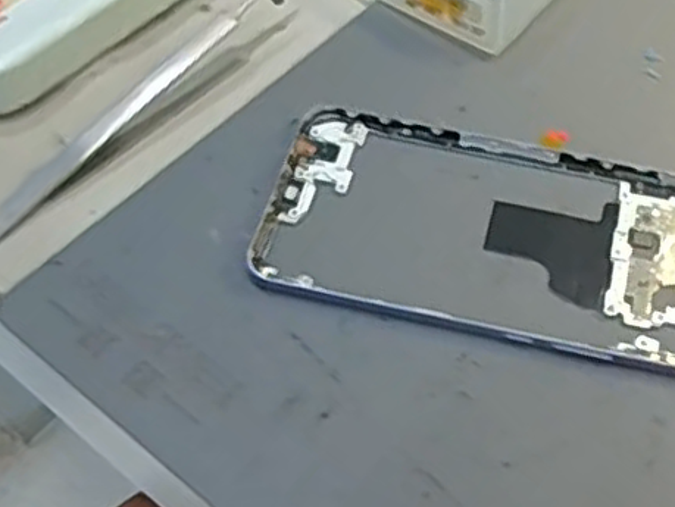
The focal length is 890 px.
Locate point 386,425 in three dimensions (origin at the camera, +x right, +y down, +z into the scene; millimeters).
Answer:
(15, 50, 257)

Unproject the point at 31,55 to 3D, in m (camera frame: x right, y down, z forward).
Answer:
(-0.103, -0.068, 0.326)

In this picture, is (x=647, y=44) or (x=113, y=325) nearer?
(x=113, y=325)

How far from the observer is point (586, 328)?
10.66 inches

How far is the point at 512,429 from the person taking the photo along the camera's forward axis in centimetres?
25.3

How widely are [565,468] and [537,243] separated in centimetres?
7.9

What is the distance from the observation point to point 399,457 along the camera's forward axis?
25.2 cm

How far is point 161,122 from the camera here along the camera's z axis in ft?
1.093

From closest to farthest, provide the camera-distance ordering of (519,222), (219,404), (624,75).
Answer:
(219,404)
(519,222)
(624,75)

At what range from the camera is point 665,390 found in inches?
10.10

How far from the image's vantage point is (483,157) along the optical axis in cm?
30.9

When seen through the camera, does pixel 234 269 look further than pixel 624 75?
No

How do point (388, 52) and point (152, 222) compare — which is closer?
point (152, 222)

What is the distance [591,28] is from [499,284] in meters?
0.124

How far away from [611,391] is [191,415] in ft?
0.403

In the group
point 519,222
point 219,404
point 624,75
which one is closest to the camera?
point 219,404

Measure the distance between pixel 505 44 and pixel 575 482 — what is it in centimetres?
17.0

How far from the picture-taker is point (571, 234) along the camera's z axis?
0.956ft

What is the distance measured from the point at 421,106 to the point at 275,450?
0.448 ft

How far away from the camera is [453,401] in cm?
26.0

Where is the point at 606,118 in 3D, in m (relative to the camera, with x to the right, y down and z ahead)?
(0.100, -0.050, 0.317)

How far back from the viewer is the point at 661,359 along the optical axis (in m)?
0.261

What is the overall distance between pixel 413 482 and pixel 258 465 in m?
0.044
